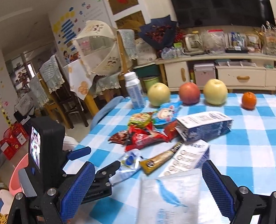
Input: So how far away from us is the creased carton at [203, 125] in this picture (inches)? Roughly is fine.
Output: 9in
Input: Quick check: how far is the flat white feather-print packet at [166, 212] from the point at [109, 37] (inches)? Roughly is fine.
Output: 57in
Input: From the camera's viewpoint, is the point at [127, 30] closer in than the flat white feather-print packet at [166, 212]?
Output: no
